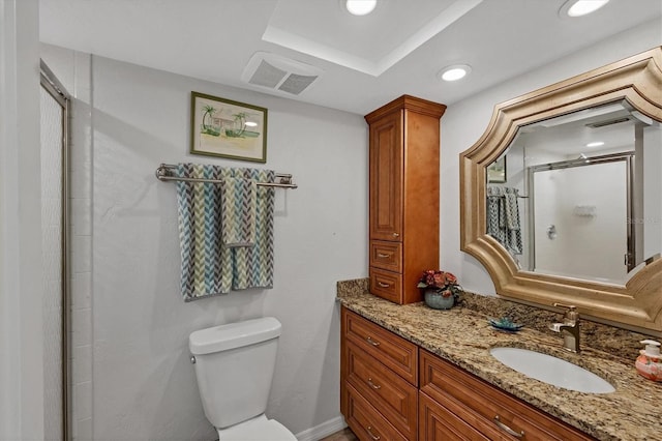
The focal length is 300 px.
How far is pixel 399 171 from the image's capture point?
6.21 feet

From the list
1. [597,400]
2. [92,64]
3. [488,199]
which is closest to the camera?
[597,400]

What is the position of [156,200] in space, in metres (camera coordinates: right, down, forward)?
(-0.91, -0.10, 1.54)

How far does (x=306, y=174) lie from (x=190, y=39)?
0.93m

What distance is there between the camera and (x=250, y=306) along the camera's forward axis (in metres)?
1.77

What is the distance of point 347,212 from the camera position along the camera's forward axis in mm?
2096

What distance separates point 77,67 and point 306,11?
1101 mm

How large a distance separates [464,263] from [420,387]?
2.70ft

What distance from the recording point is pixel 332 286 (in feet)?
6.70

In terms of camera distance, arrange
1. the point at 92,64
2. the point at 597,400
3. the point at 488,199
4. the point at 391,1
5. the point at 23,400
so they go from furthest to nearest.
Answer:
the point at 488,199
the point at 92,64
the point at 391,1
the point at 597,400
the point at 23,400

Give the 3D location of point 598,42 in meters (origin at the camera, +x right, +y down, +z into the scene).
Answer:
(1.16, -0.77, 1.29)

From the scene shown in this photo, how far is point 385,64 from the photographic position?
5.04 ft

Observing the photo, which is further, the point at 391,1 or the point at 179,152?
the point at 179,152

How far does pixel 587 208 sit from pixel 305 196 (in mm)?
1462

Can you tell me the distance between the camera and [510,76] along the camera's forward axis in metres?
1.59

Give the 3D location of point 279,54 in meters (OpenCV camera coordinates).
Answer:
(-0.24, -0.79, 1.42)

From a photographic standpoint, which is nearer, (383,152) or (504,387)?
(504,387)

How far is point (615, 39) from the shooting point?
1.25m

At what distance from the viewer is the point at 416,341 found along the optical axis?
1.39m

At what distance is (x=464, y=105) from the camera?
188 centimetres

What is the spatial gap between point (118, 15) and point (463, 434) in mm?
2108

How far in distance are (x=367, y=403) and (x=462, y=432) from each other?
28.9 inches

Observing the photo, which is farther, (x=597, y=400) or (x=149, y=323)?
(x=149, y=323)
